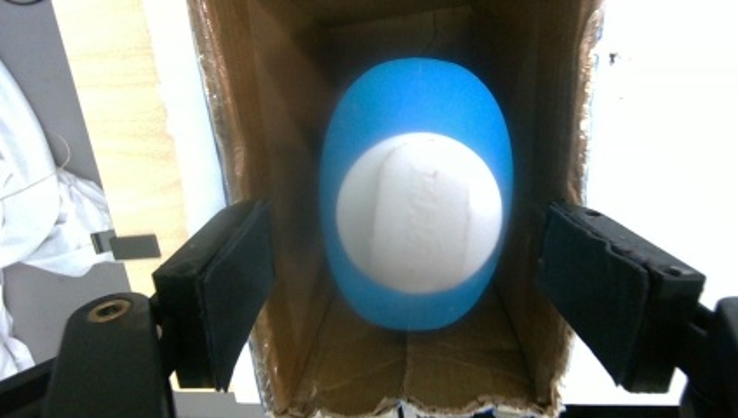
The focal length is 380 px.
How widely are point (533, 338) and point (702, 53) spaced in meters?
0.224

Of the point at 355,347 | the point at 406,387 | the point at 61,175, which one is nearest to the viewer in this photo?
the point at 406,387

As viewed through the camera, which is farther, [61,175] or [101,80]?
[61,175]

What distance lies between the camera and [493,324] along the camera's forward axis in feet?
0.502

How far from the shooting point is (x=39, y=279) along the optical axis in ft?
3.643

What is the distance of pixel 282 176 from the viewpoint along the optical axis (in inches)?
5.56

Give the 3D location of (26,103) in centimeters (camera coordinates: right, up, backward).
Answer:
(-89.2, 27.5, -98.0)

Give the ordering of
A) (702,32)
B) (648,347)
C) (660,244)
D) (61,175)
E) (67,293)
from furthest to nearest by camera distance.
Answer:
(67,293) → (61,175) → (660,244) → (702,32) → (648,347)

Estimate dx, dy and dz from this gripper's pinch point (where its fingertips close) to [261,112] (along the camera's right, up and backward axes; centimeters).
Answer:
(-4.6, 3.9, -1.4)

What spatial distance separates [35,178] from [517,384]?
4.138ft

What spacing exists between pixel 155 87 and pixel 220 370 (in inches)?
11.05

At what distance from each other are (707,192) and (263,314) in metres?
0.289

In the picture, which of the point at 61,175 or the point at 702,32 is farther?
the point at 61,175

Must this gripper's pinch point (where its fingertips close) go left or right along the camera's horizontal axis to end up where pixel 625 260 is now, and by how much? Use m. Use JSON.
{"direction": "right", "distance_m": 0.035}

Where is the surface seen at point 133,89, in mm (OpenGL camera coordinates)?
(-180, 91, -288)

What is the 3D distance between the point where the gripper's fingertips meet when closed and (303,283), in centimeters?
6.5

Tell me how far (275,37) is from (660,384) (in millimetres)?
151

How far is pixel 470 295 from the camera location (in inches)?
4.33

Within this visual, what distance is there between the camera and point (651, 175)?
0.246 metres

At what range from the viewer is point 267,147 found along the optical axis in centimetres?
12.9

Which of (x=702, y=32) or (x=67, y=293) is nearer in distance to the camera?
(x=702, y=32)

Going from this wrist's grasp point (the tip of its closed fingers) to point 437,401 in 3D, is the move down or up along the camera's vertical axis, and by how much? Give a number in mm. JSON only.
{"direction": "down", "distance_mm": 56}

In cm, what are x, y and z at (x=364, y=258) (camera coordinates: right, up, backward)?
(-0.1, -1.1, -8.2)

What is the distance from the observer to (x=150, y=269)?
32.7cm

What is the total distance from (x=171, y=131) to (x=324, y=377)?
226 millimetres

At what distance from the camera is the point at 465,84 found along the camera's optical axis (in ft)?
0.315

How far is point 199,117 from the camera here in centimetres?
27.5
